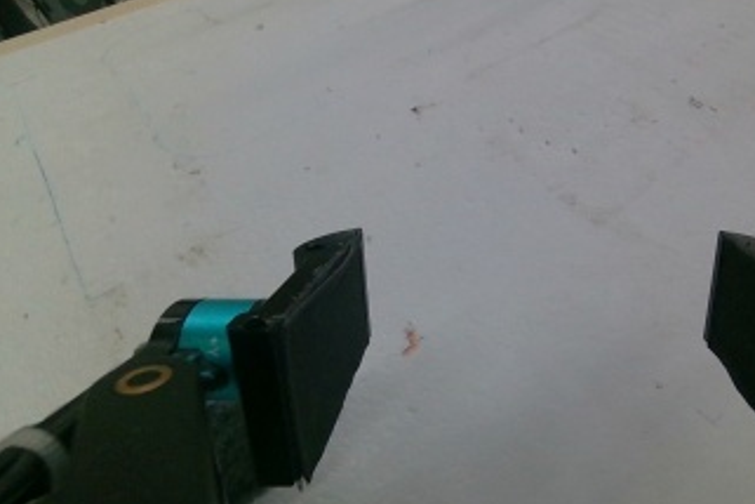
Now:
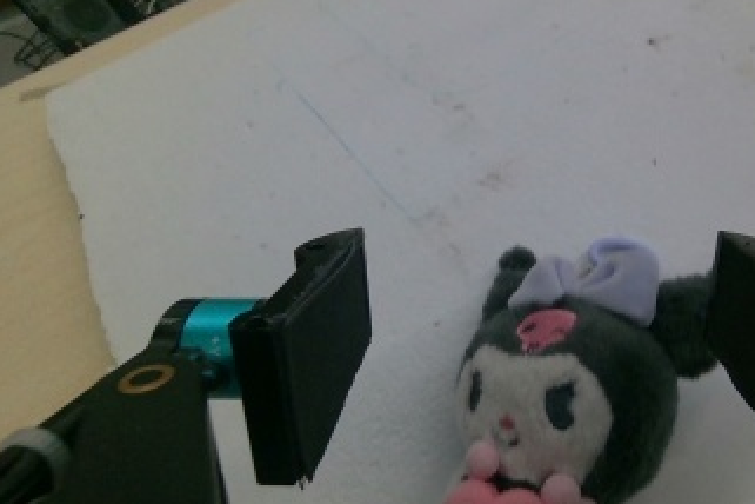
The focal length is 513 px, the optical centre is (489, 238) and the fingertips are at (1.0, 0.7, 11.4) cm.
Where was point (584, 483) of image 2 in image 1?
out of view
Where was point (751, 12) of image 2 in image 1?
[523, 84]
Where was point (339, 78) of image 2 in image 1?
[87, 136]
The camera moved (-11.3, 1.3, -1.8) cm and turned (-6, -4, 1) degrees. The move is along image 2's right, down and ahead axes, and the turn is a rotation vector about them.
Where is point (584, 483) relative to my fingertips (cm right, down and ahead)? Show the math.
Match in image 1: out of view, so can't triangulate
Depth ~ 12.8 cm
Right of the camera = (x - centre x) * depth / focal length = (584 - 489) * 12.8 / 513 = 2.4 cm
Down from the camera = (y - centre y) * depth / focal length = (483 - 238) * 12.8 / 513 = 6.1 cm
From the fingertips = (right, down, depth) - fingertips = (2.4, 6.1, 12.8) - (1.0, 0.7, 11.4) = (1.4, 5.4, 1.4) cm
Would closing now pinch that exact spot? no
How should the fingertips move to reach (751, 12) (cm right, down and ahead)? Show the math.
Match in image 1: (523, 84)
Lens distortion: small
Without the rotation = (523, 84) rotated by (6, 4, -1) degrees = (558, 21)
Parallax in x = 558 - 751 = -193 px
Pixels from centre = 558 - 489 = 69 px
Depth = (focal length * move right - pixels from centre * move ahead) / parallax = (513 * (-11.3) - 69 * (-1.8)) / (-193) = (-5796.9 - (-124.2)) / (-193) = -5672.7 / (-193) = 29.4 cm
Right of the camera ~ 15.2 cm
Down from the camera ~ -13.1 cm
From the fingertips = (right, down, depth) - fingertips = (15.2, -13.1, 29.4) - (1.0, 0.7, 11.4) = (14.2, -13.8, 18.0) cm
Would closing now pinch that exact spot? no
